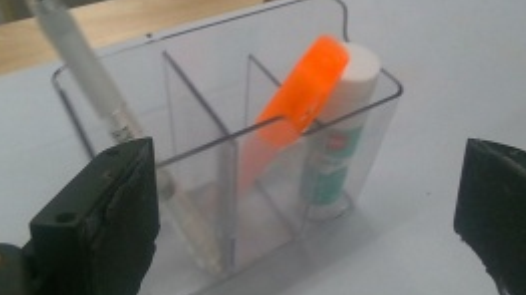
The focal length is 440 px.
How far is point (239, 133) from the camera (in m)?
0.143
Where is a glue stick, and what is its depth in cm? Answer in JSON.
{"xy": [336, 139], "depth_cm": 18.1}
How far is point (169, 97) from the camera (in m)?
0.188
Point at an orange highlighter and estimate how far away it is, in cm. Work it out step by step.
Position in the image: (294, 107)
Edge pixels: (239, 182), (341, 42)
Span in pixels = √((341 - 239)² + (182 - 42)²) = 173 px
Real span ≈ 6.2 cm
Depth = focal length · real span / span in pixels = 440 · 6.2 / 173 = 15.8 cm
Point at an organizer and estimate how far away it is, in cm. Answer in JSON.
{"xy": [223, 57], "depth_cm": 19.6}
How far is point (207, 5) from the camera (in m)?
0.420
